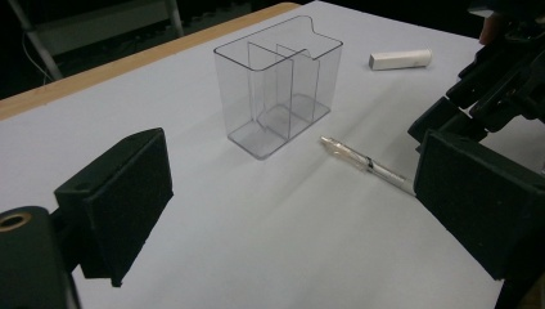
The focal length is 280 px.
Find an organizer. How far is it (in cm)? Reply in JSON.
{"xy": [276, 83], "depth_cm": 24.4}
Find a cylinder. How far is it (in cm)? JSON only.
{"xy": [397, 59], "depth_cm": 41.6}
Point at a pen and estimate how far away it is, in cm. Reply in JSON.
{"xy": [366, 165], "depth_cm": 27.9}
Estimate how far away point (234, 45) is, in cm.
26.6
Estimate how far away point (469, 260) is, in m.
0.214
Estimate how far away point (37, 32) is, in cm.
133.0
